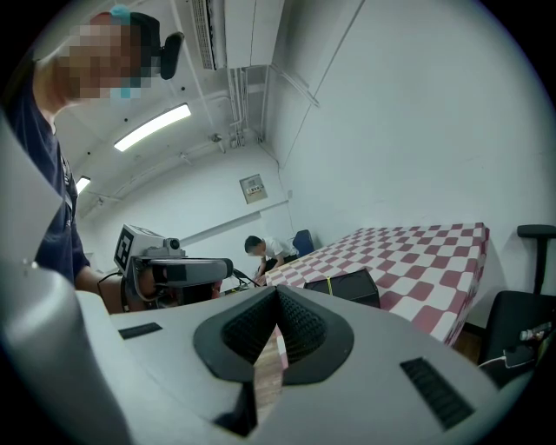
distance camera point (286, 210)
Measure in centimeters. 291.3 centimeters
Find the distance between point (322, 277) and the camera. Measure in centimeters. 62.6 centimeters
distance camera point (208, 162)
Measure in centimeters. 261.9 centimeters
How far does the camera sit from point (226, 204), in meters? 2.660 meters
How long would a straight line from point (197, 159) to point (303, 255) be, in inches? 120.2 inches
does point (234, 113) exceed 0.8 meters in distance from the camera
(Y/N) Y
